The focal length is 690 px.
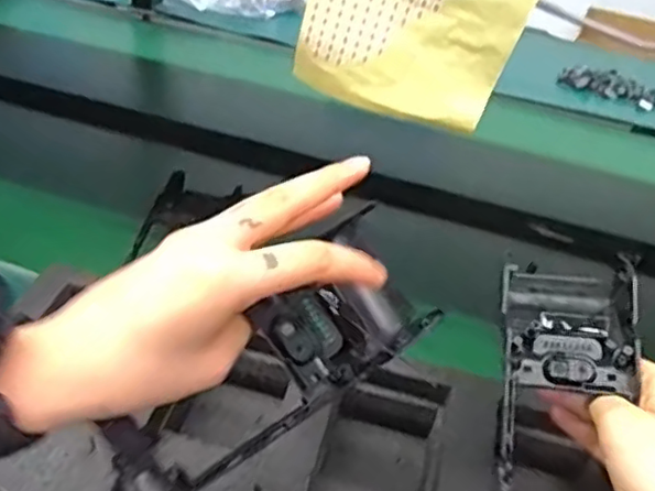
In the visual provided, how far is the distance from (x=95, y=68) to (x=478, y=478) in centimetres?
106.0

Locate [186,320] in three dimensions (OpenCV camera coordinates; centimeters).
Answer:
(-5.9, 3.2, 28.5)

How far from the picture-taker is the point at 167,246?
11.86 inches

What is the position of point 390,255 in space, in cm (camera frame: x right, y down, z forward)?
(7.3, 1.3, 80.4)

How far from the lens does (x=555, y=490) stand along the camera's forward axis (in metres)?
0.512

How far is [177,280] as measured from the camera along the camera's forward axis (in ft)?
0.955

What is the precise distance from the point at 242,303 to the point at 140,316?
0.043 m

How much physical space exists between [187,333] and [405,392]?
0.279 metres

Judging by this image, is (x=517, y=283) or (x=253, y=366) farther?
(x=253, y=366)

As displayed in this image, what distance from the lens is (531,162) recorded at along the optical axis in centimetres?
106.3

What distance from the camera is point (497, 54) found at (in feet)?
1.360

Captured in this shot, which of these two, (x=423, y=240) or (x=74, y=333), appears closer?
(x=74, y=333)

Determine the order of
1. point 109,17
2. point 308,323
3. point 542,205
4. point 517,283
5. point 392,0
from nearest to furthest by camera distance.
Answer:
point 308,323
point 392,0
point 517,283
point 542,205
point 109,17

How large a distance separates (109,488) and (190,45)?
974 millimetres

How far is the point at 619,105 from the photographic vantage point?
1126mm

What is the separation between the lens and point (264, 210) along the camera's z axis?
0.310m

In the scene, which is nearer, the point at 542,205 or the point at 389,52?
the point at 389,52

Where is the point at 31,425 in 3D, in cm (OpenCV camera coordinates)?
(-12.2, 7.4, 27.7)

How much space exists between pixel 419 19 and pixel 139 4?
912 mm

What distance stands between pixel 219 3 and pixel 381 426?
85.5cm

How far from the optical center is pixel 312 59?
1.436 ft

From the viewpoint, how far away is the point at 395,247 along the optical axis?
31.67 inches

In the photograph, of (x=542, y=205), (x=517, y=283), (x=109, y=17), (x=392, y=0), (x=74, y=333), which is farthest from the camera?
(x=109, y=17)
